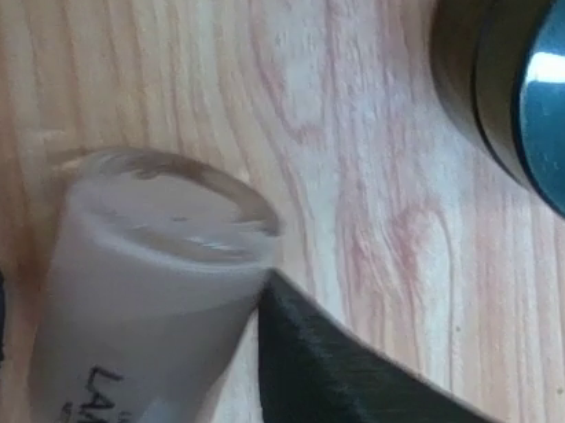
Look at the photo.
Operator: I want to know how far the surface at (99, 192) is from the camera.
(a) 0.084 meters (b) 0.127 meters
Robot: (b) 0.127 meters
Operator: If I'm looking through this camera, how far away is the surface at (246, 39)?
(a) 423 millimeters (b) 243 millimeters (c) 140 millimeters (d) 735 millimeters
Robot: (c) 140 millimeters
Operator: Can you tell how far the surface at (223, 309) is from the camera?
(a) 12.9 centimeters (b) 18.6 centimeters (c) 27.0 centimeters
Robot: (a) 12.9 centimeters
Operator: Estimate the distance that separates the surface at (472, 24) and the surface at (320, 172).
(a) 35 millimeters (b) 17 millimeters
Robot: (a) 35 millimeters
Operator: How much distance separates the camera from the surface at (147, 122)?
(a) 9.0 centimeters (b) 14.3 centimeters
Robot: (b) 14.3 centimeters
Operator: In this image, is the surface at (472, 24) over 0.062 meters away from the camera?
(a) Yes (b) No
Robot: (a) Yes
